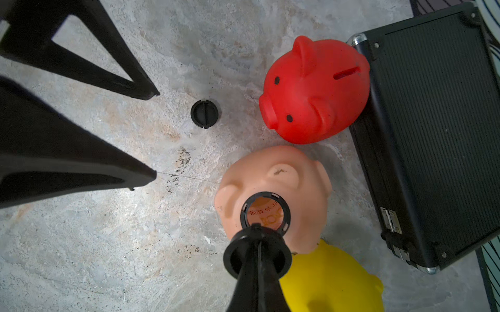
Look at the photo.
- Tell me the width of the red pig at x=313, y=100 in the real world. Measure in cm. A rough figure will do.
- approximately 10 centimetres
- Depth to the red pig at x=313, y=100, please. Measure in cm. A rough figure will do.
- approximately 16 centimetres
